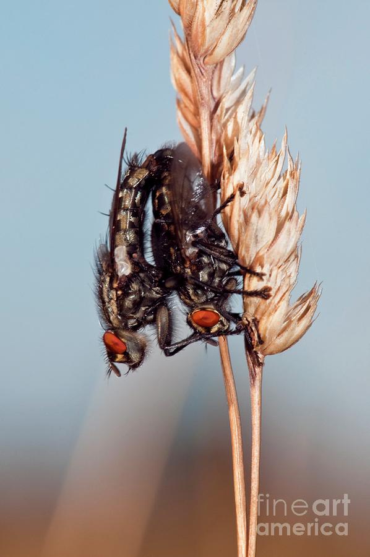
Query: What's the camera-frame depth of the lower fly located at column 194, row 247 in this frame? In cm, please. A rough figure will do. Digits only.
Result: 4
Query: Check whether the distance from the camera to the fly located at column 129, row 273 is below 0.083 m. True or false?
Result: true
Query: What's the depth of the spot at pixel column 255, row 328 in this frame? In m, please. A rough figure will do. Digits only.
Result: 0.04
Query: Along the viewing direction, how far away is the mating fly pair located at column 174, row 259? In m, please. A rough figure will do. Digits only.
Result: 0.04
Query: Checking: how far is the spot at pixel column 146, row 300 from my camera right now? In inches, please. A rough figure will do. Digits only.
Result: 2
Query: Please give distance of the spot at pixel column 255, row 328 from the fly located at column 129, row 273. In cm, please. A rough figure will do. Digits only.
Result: 1
